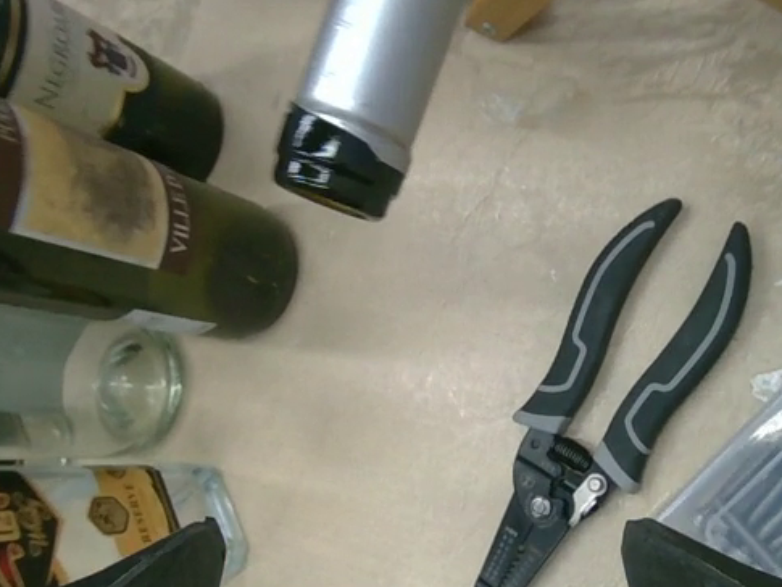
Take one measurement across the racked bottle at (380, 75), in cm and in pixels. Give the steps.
Real span: about 2.6 cm
Opposite edges: (313, 51), (431, 94)
Span in pixels = sqrt((431 - 313)^2 + (94 - 51)^2) = 126 px
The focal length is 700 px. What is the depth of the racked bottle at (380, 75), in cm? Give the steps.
Depth = focal length * real span / span in pixels = 700 * 2.6 / 126 = 14.4 cm
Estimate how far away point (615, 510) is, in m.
0.269
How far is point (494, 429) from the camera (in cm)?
29.8
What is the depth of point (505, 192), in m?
0.308
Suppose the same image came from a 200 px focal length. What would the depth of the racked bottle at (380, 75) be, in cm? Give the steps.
Depth = focal length * real span / span in pixels = 200 * 2.6 / 126 = 4.1 cm
